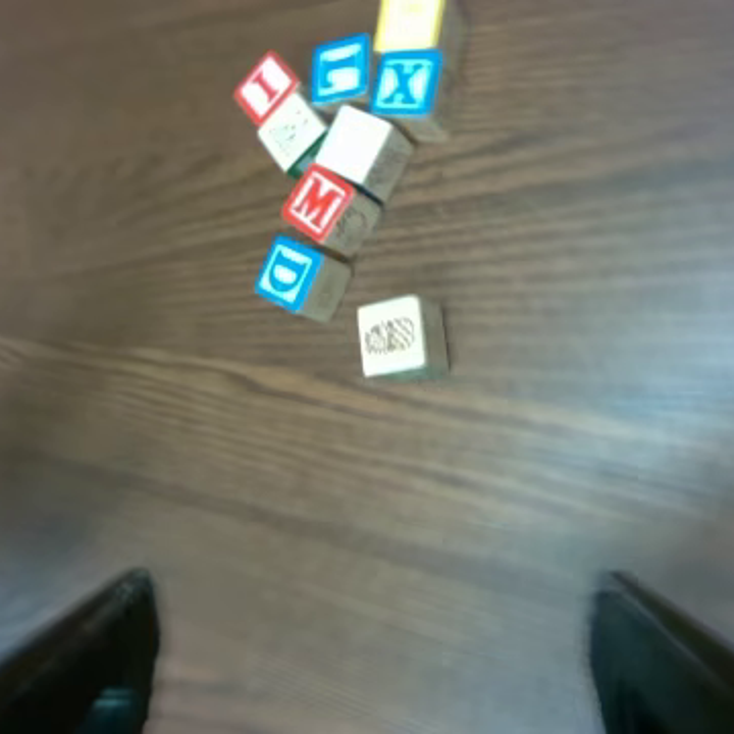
In a frame centered on the green-print block located at (402, 335) with image x pointing right, is the x coordinate of the blue-print block located at (290, 274) negative or positive?
=> Negative.
If my eyes are on the green-print block located at (402, 335) and I'm where the camera is, should I glance left or right to spot the blue-print block located at (290, 274)?
=> Left.
